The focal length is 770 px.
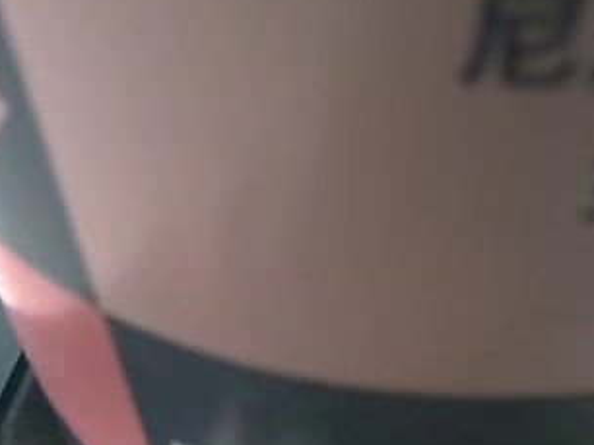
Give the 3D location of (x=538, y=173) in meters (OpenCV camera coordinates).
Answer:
(0.011, -0.002, 0.035)

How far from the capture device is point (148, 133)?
4.0cm

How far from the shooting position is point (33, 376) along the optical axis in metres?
0.064

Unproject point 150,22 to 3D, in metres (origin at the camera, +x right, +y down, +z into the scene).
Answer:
(-0.007, -0.009, 0.035)

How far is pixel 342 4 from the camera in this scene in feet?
0.104

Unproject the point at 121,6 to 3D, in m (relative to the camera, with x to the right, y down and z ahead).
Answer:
(-0.008, -0.010, 0.036)

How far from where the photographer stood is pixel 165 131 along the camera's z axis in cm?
3.9

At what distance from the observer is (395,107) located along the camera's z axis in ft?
0.112

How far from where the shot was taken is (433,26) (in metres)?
0.031

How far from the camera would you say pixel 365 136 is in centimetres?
3.5

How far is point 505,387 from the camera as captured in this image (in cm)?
4.5

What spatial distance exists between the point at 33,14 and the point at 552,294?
0.030 meters

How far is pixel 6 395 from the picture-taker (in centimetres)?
6.2

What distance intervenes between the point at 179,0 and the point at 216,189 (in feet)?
0.034

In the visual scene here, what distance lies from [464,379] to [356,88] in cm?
2.0
